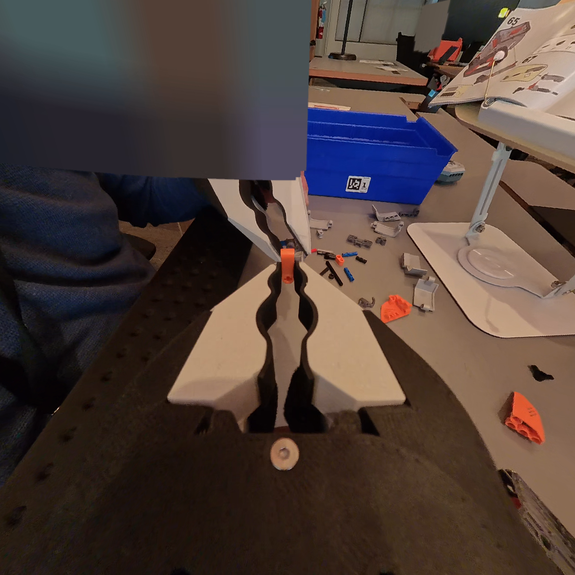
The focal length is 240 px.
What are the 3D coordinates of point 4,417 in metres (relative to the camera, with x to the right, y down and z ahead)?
(-0.199, 0.091, 0.169)

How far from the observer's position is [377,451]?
0.164ft

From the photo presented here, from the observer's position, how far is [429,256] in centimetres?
35.9

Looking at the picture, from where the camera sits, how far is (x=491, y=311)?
29.3cm

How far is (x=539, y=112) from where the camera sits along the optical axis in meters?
0.23

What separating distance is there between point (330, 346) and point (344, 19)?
747.6 cm

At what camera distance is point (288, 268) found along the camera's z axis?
144 mm

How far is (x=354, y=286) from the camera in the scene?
315 mm

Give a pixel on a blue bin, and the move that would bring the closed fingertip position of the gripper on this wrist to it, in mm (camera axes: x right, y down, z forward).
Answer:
(373, 155), offset (143, -205, 250)

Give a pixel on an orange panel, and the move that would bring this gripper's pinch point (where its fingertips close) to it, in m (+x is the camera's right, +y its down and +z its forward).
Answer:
(395, 308), offset (0.130, 0.040, 0.139)

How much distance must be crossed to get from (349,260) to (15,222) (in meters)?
0.34

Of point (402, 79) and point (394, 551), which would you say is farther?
point (402, 79)

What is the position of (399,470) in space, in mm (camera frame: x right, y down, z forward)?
(22, 36, 47)

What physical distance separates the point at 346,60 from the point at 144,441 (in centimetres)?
273.4

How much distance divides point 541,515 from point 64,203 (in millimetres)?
393

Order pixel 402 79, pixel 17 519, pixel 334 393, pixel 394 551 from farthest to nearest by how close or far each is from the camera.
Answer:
pixel 402 79, pixel 17 519, pixel 334 393, pixel 394 551

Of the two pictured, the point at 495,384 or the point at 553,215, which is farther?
the point at 553,215

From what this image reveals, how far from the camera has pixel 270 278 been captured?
115 millimetres

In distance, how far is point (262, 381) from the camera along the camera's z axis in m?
0.07
